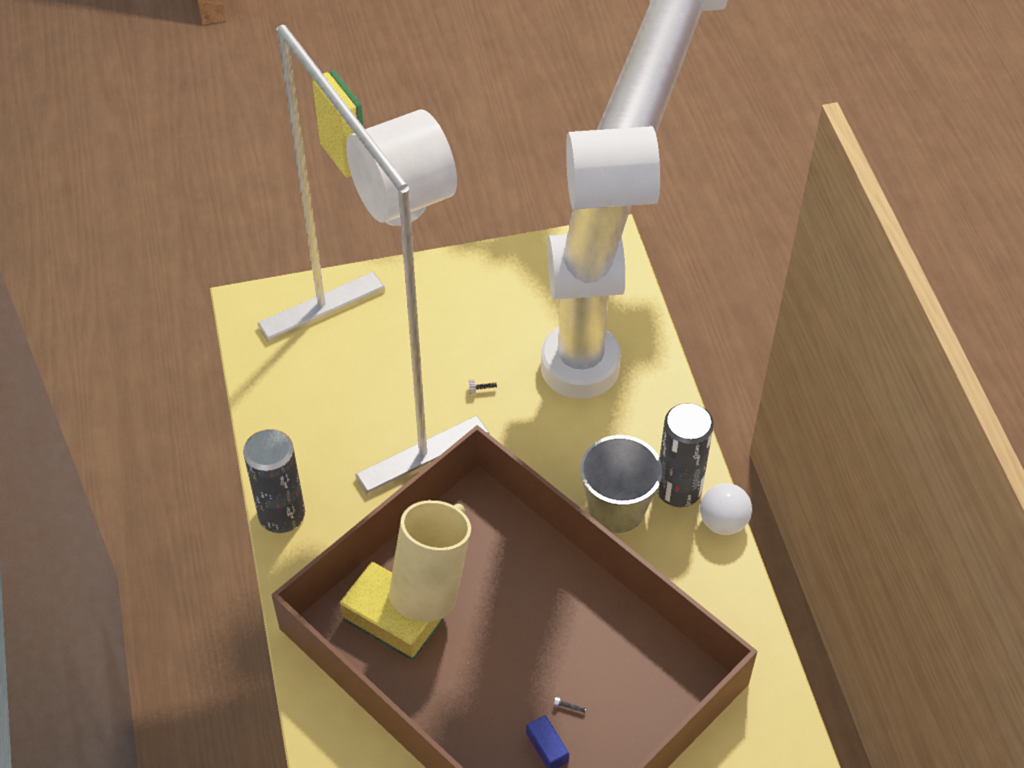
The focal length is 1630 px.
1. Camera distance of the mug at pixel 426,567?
about 164 cm
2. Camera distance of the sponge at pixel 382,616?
about 171 cm
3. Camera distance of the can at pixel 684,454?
about 175 cm
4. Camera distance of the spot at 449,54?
about 322 cm
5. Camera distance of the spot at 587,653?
about 172 cm
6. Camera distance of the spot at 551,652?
about 172 cm
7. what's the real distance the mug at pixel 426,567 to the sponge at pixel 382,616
about 10 cm
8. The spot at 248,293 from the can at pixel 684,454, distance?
about 61 cm
